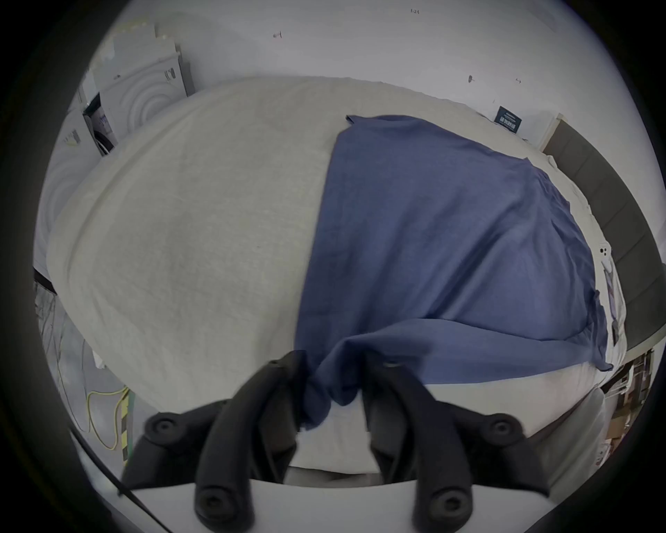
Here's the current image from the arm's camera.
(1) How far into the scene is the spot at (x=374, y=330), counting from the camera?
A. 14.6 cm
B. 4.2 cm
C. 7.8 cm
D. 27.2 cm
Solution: A
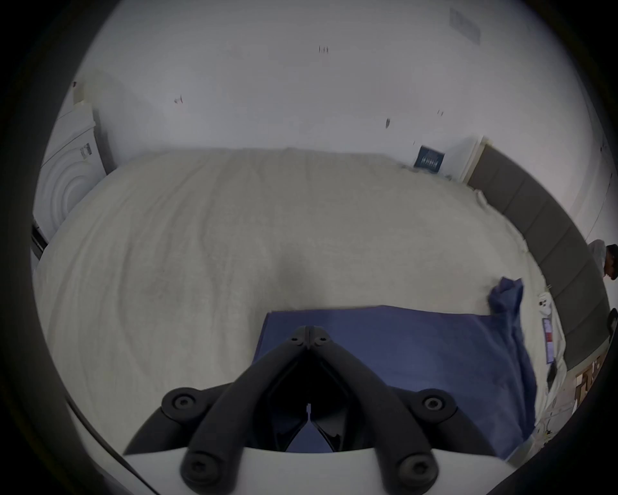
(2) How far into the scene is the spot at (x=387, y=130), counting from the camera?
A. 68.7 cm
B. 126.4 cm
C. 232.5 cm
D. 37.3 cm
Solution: A
